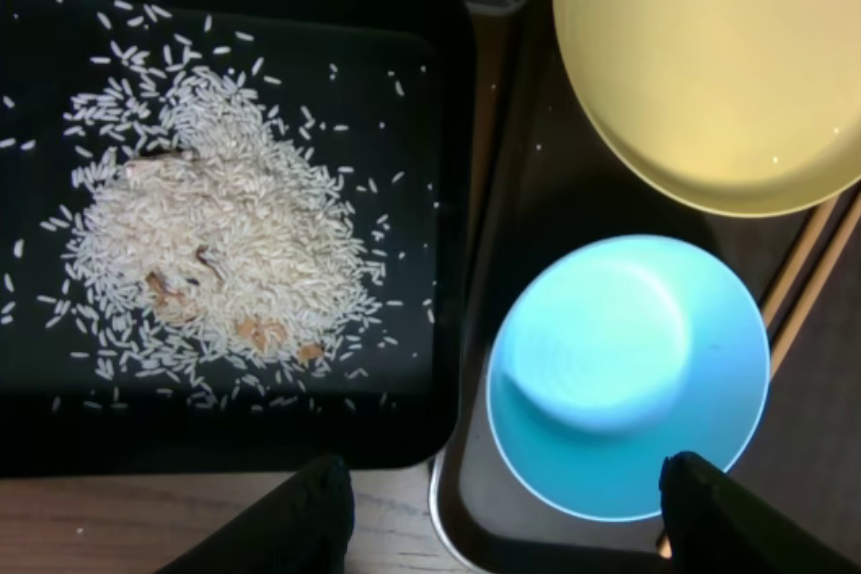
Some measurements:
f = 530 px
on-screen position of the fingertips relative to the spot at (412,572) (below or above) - Above
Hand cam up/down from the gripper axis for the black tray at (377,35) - Up
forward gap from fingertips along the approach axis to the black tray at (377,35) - 17.3 cm
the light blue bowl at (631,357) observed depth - 26.0 cm
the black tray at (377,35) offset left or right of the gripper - Left 5.2 cm
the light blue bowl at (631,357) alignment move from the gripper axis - Right 6.4 cm / down 7.0 cm
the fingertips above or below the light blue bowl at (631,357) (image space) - Below
